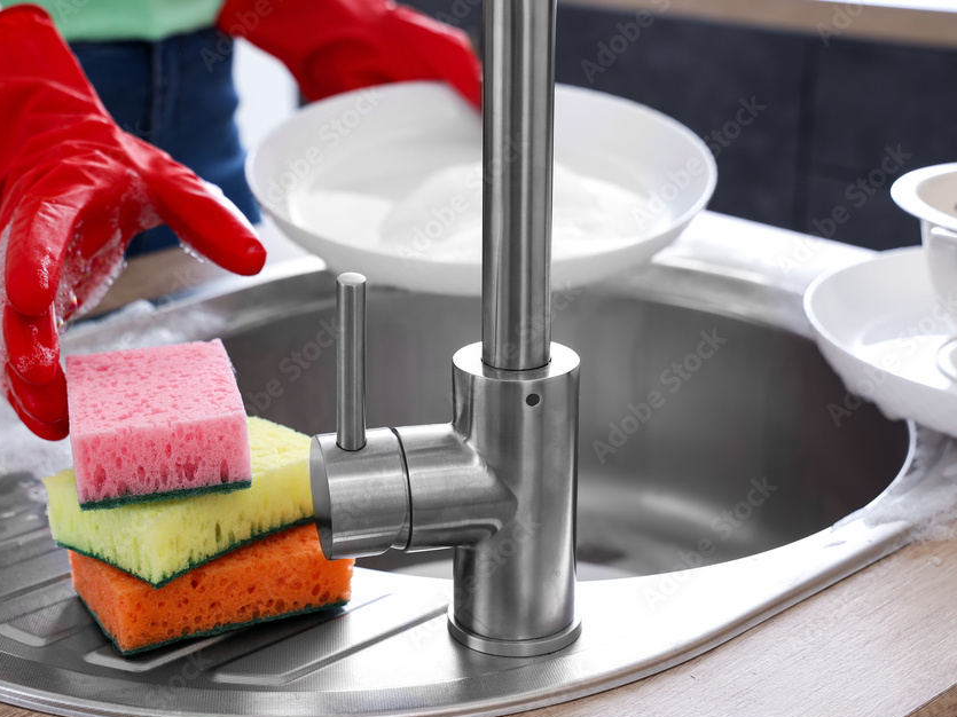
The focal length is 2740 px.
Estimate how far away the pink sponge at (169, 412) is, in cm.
101.6
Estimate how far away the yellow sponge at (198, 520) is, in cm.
103.6
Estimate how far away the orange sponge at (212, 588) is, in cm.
104.4
